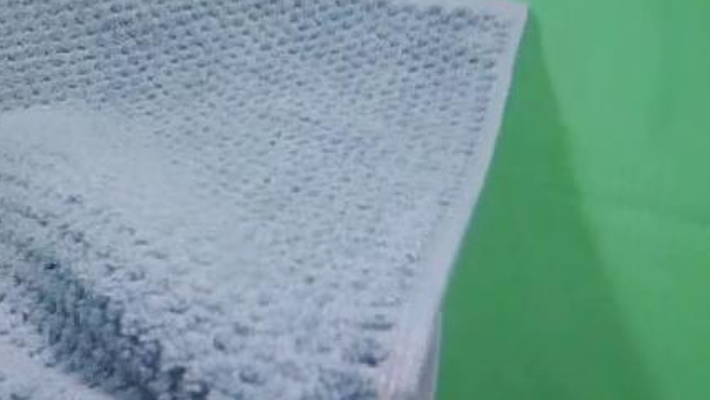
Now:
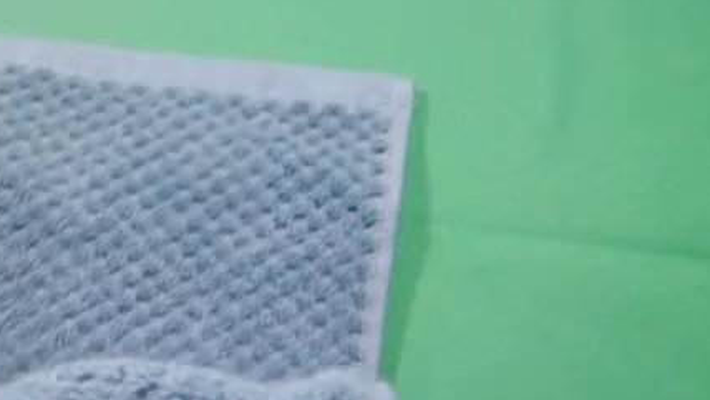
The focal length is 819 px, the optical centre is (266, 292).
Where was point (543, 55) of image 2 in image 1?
[654, 40]
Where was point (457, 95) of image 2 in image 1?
[574, 67]
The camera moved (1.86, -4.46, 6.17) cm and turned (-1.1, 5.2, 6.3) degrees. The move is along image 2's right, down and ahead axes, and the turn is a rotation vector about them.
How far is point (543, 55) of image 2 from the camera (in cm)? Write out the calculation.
Match in image 1: (654, 40)
Lens distortion: small
Without the rotation = (654, 40) rotated by (1.1, -5.2, -6.3) degrees = (539, -4)
Parallax in y = -4 − 55 = -59 px
Pixels from centre = -4 − 292 = -296 px
Depth = (focal length × move down − pixels from centre × move ahead) ÷ parallax = (819 × (-4.46) − (-296) × 6.17) ÷ (-59) = (-3652.74 − (-1826.32)) ÷ (-59) = -1826.42 ÷ (-59) = 31.0 cm
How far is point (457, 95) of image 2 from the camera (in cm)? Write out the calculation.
Match in image 1: (574, 67)
Lens distortion: small
Without the rotation = (574, 67) rotated by (1.1, -5.2, -6.3) degrees = (467, 29)
Parallax in y = 29 − 95 = -66 px
Pixels from centre = 29 − 292 = -263 px
Depth = (focal length × move down − pixels from centre × move ahead) ÷ parallax = (819 × (-4.46) − (-263) × 6.17) ÷ (-66) = (-3652.74 − (-1622.71)) ÷ (-66) = -2030.03 ÷ (-66) = 30.8 cm
